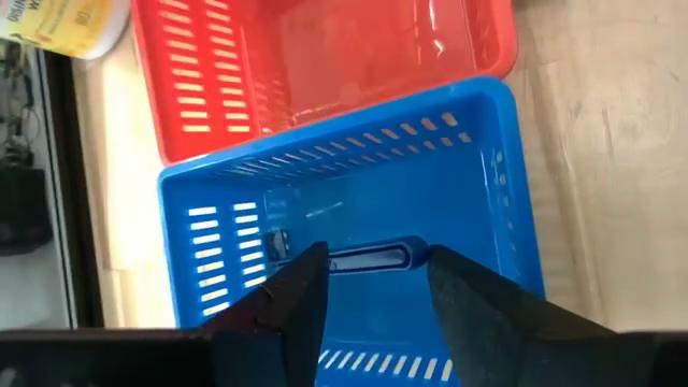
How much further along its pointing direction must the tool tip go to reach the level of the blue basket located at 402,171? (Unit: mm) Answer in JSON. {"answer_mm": 62}
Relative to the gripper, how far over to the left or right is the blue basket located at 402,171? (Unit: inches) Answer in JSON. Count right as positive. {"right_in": 0.6}
